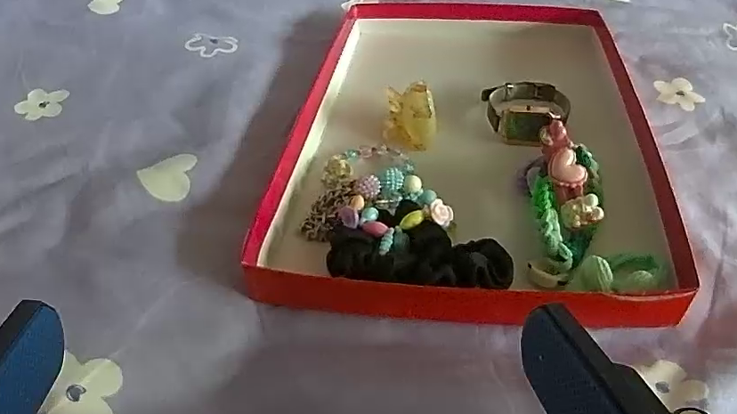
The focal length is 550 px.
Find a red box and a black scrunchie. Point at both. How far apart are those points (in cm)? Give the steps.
Red box: pixel (458, 39), depth: about 42.8 cm
Black scrunchie: pixel (429, 261), depth: about 23.5 cm
Difference in the image plane: about 15.8 cm
Depth difference = 42.8 - 23.5 = 19.3 cm
Distance = sqrt(difference in the image plane^2 + depth difference^2) = sqrt(15.8^2 + 19.3^2) = 24.9 cm
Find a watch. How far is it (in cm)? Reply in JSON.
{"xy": [528, 120], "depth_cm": 31.4}
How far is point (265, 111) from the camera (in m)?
0.37
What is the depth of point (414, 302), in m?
0.23
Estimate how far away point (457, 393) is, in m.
0.19
